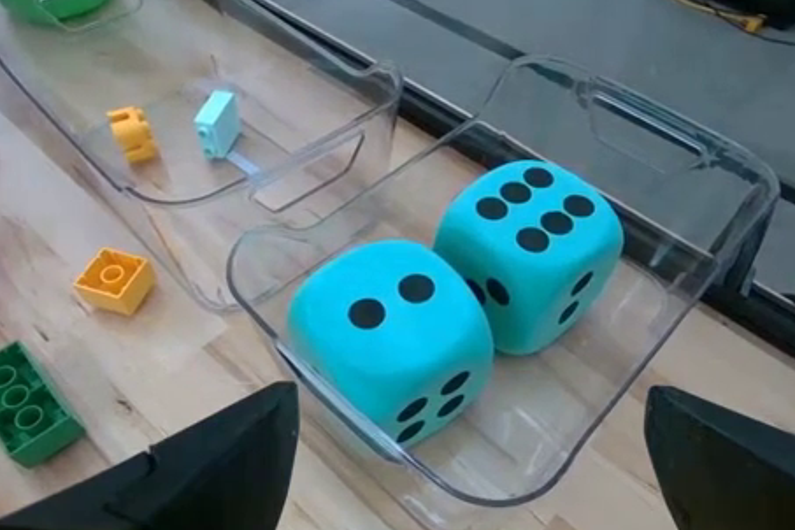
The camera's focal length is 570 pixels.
Suppose the image is cut down the middle and the two halves trade places. Would the yellow-orange block at pixel (x=114, y=283) then sit in the left-hand half?
A. yes
B. no
B.
Is the horizontal gap from the yellow-orange block at pixel (x=114, y=283) to the right edge bigger than half the image width?
A. yes
B. no
A.
